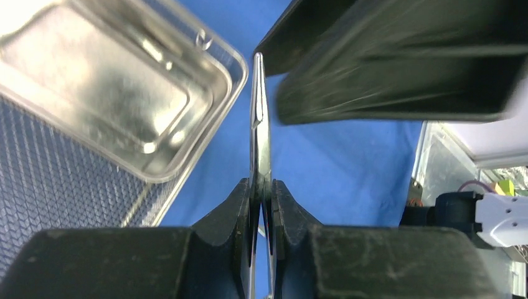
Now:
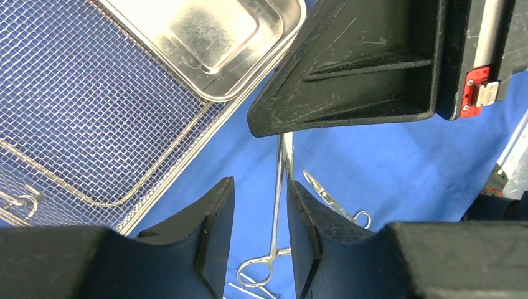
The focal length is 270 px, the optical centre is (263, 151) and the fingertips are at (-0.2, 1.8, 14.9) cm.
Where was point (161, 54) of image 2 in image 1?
[95, 143]
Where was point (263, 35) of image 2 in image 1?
[195, 106]
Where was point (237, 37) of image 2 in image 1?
[170, 111]
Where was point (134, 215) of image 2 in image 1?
out of view
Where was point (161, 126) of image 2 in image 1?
[98, 223]
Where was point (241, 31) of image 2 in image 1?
[173, 106]
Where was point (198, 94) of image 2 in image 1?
[137, 177]
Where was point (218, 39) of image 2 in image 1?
[151, 117]
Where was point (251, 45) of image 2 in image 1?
[185, 117]
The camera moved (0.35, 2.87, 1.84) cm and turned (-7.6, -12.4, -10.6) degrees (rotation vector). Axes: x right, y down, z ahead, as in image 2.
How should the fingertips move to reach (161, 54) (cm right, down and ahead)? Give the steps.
Same point in image 1: (95, 143)
Lens distortion: small
Without the rotation = (95, 143) rotated by (7.6, 12.4, 10.6) degrees = (172, 86)
Shift in y = 86 - 54 = 32 px
Pixels from centre = 86 - 151 = -65 px
Depth = (focal length × move down - pixels from centre × move ahead) / shift = (270 × 2.87 - (-65) × 1.84) / 32 = (774.9 - (-119.6)) / 32 = 894.5 / 32 = 28.0 cm
Right of the camera = (x - centre x) × depth / focal length = (161 - 263) × 28.0 / 270 = -10.6 cm
Down from the camera = (y - centre y) × depth / focal length = (54 - 151) × 28.0 / 270 = -10.1 cm
From the fingertips = (right, down, depth) - fingertips = (-10.6, -10.1, 28.0) - (-0.2, 1.8, 14.9) = (-10.4, -11.9, 13.1) cm
Between the fingers? no
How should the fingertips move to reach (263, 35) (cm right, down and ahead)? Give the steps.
Same point in image 1: (195, 106)
Lens distortion: small
Without the rotation = (195, 106) rotated by (7.6, 12.4, 10.6) degrees = (266, 63)
Shift in y = 63 - 35 = 28 px
Pixels from centre = 63 - 151 = -88 px
Depth = (focal length × move down - pixels from centre × move ahead) / shift = (270 × 2.87 - (-88) × 1.84) / 28 = (774.9 - (-161.92)) / 28 = 936.82 / 28 = 33.5 cm
Right of the camera = (x - centre x) × depth / focal length = (263 - 263) × 33.5 / 270 = 0.0 cm
Down from the camera = (y - centre y) × depth / focal length = (35 - 151) × 33.5 / 270 = -14.4 cm
From the fingertips = (right, down, depth) - fingertips = (0.0, -14.4, 33.5) - (-0.2, 1.8, 14.9) = (0.2, -16.2, 18.6) cm
Between the fingers? no
